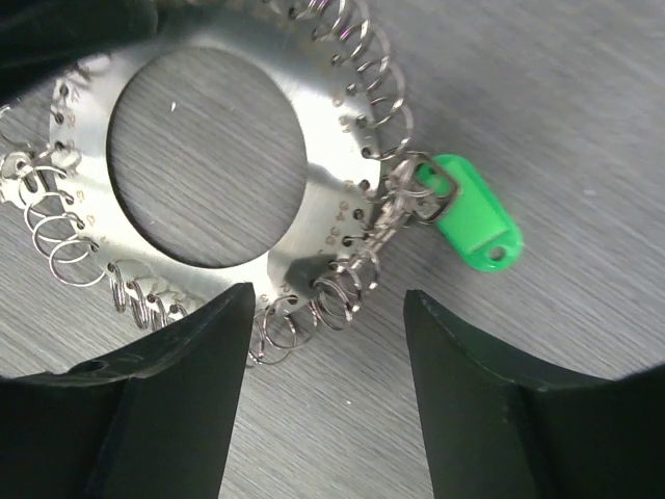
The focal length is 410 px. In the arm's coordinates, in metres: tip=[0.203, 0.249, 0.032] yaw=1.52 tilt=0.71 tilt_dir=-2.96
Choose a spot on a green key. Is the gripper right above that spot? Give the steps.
Green key: pixel (476, 224)
Where the gripper would land: (335, 285)
Offset right in the image ≈ 0.052 m
Offset up in the image ≈ 0.028 m
Image right, in the arm's axes = (cos(yaw), sin(yaw)) = (cos(1.52), sin(1.52)) = (0.051, 0.999)
Image up, in the arm's axes = (-sin(yaw), cos(yaw)) = (-0.999, 0.051)
Move = offset right × image right + offset up × image up = 0.052 × (0.051, 0.999) + 0.028 × (-0.999, 0.051) = (-0.025, 0.053) m
Goal = tip + move = (0.203, 0.249) + (-0.025, 0.053) = (0.178, 0.302) m
Length of the move = √((-0.025)² + 0.053²) = 0.059 m
Lined up (within 0.02 m)? 0.059 ≥ 0.02, so no
